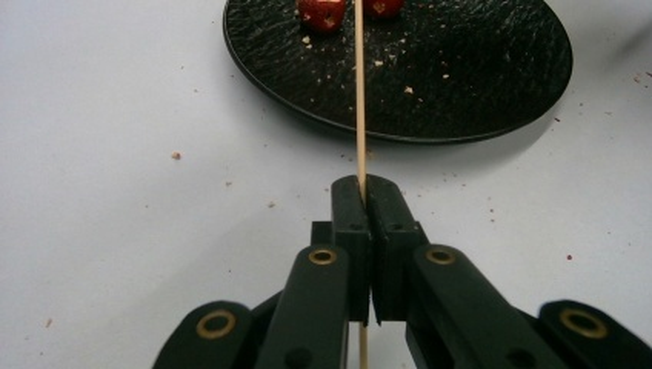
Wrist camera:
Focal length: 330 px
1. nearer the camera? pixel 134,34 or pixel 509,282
Pixel 509,282 is the nearer one.
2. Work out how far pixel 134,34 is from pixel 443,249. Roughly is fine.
0.24 m or so.
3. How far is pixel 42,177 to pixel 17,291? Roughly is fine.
About 0.06 m, straight-line.
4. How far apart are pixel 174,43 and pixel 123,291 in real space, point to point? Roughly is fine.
The distance is about 0.16 m.
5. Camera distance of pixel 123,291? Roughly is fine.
Roughly 0.13 m.
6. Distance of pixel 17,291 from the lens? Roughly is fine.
Pixel 17,291 sits about 0.13 m away.
